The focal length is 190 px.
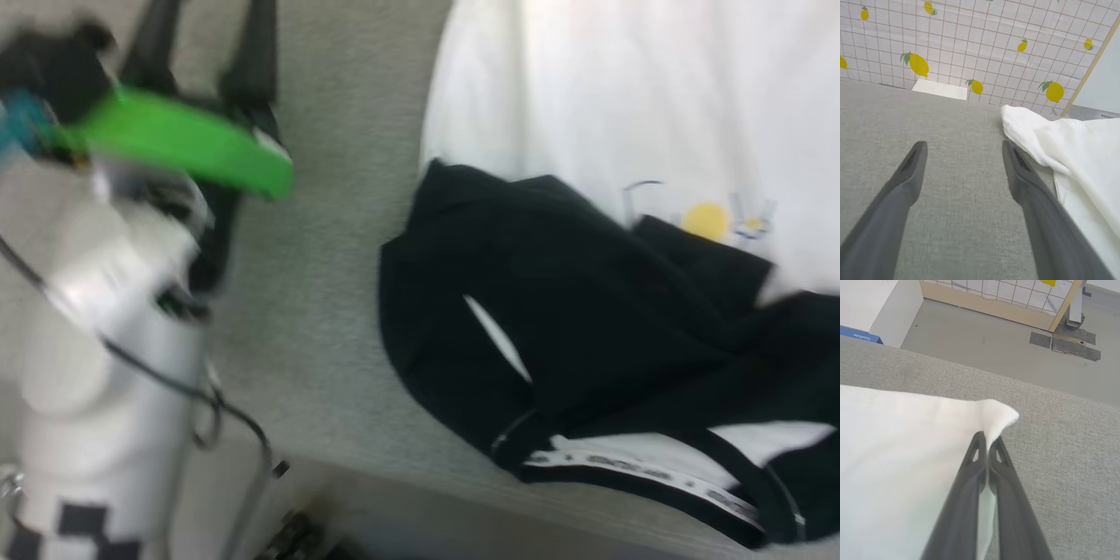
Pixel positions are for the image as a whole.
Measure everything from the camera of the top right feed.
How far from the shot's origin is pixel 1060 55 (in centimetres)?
75.1

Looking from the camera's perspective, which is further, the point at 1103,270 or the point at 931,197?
the point at 931,197

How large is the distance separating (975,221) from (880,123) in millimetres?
171

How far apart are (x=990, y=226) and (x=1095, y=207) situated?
0.394ft

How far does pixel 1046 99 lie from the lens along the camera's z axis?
87.7 centimetres

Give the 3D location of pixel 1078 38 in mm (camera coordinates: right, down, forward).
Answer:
(359, -373, 710)

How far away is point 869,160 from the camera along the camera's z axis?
0.617 ft

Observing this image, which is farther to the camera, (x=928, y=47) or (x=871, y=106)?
(x=928, y=47)

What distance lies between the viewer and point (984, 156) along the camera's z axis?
23.0 cm

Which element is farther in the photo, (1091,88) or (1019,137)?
(1091,88)

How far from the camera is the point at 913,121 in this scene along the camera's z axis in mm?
250

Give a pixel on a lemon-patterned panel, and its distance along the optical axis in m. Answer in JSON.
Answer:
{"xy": [942, 39], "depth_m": 0.687}

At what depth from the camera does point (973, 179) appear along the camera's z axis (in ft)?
0.66

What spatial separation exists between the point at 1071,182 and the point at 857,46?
86.0 cm

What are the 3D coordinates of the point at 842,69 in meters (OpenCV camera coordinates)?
(-0.603, -0.312, 0.745)

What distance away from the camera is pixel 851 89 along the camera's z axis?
285mm

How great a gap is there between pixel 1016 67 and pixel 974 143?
0.63 m

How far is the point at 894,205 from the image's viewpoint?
68 mm
